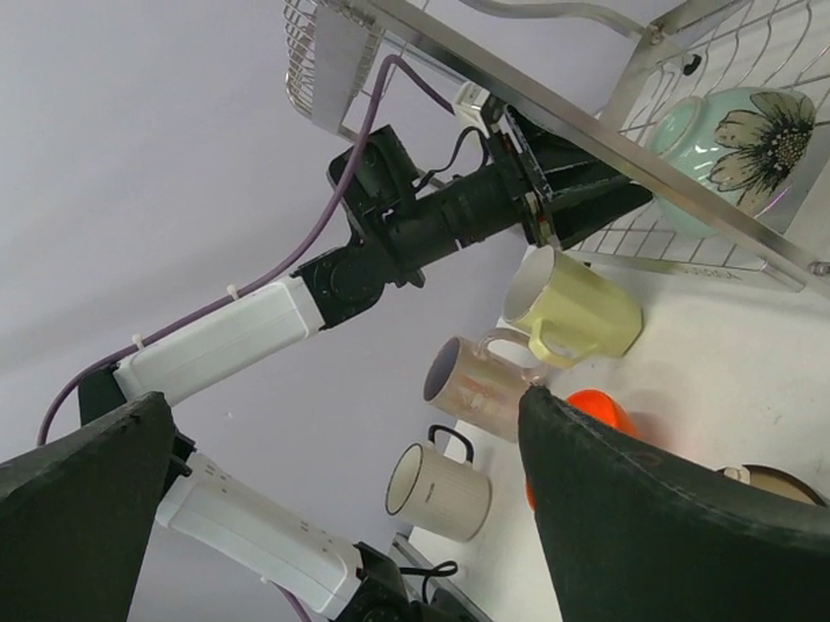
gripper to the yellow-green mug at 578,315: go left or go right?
Right.
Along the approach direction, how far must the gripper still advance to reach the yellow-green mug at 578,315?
About 26.3 centimetres.
